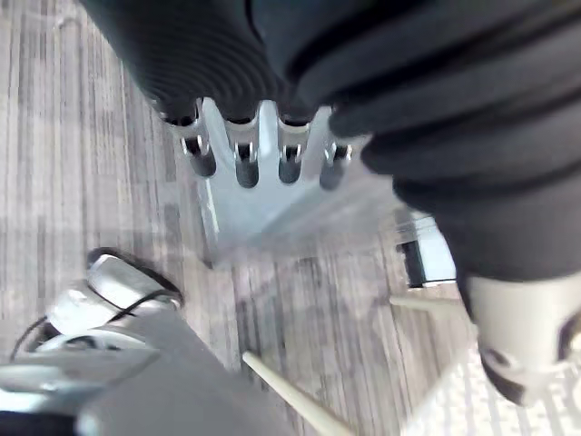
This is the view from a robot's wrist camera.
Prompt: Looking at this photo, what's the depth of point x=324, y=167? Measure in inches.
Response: Roughly 5.9in from the viewpoint.

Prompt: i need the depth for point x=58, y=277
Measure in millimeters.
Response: Somewhere near 480mm.

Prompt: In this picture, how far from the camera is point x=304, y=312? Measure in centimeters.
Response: The camera is 64.9cm from point x=304, y=312.

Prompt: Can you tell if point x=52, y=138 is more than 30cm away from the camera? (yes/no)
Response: yes

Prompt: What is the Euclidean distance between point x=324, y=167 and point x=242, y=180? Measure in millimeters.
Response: Just about 57mm.

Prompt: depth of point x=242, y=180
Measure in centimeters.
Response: 17.6cm or so.

